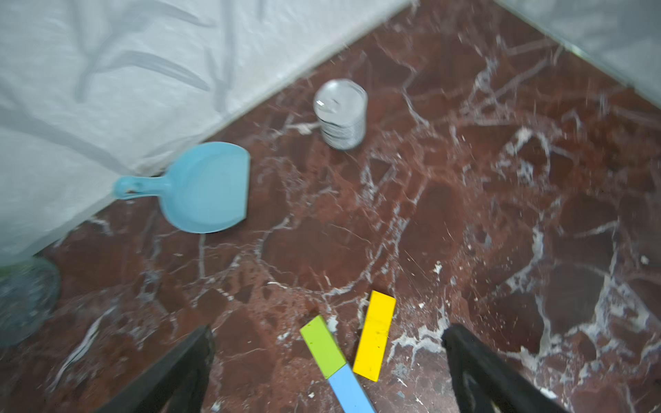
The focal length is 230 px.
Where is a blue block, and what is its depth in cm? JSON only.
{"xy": [347, 392], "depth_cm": 26.8}
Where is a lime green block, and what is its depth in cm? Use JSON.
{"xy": [329, 357], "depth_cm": 28.1}
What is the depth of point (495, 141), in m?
0.36
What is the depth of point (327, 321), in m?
0.31
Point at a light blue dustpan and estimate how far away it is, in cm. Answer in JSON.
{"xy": [200, 191], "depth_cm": 38.7}
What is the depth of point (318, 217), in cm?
35.2
